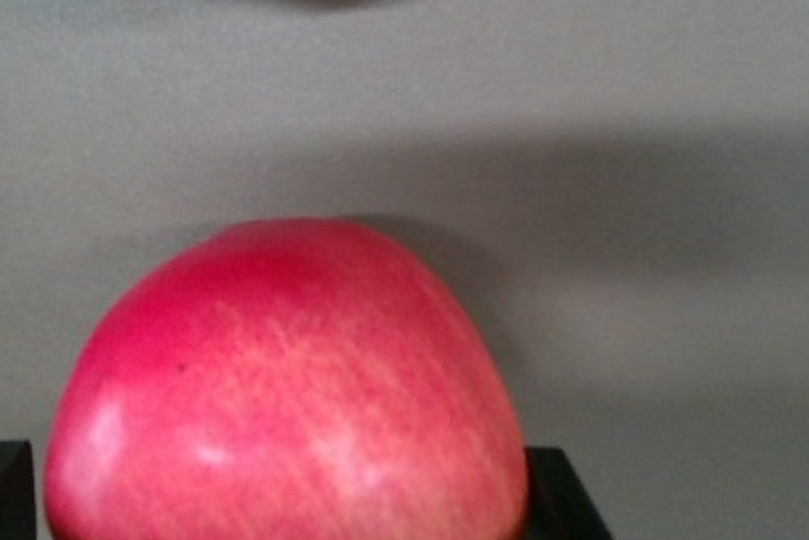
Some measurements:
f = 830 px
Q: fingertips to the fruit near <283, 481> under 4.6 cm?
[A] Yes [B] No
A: [B]
